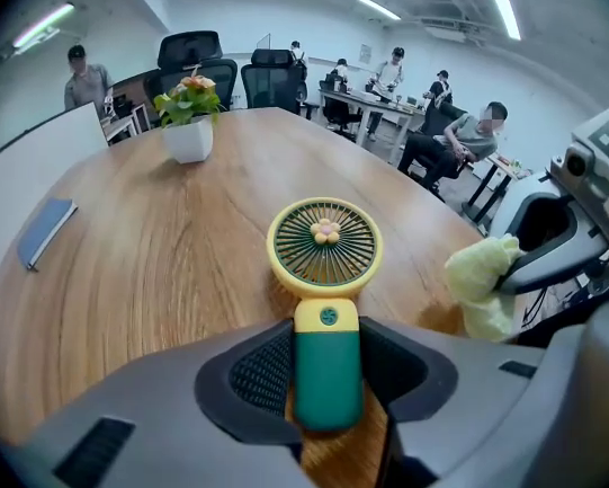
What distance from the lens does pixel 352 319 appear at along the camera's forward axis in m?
0.088

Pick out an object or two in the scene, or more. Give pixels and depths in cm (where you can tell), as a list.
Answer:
- plant (189, 118): 20.3 cm
- flat blue book (44, 230)

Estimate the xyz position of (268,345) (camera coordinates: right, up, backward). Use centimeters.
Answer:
(-1.7, -4.5, -7.0)

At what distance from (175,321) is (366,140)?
356.2 centimetres

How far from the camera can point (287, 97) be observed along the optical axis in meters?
1.275

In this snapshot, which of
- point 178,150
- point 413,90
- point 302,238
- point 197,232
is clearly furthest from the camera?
point 413,90

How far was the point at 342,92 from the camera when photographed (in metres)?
1.981

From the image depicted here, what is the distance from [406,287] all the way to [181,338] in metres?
0.181

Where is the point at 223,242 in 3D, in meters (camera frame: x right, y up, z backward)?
(-0.076, 0.001, -0.154)

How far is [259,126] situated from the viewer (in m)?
0.411

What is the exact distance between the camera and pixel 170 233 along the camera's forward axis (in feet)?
0.517

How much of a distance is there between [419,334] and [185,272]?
169 millimetres

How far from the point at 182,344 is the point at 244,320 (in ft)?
0.157

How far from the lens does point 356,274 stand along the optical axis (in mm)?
99

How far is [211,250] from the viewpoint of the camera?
14.8 cm

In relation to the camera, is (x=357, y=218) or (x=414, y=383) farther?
(x=357, y=218)

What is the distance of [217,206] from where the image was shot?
0.612 ft

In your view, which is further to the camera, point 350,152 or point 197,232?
point 350,152
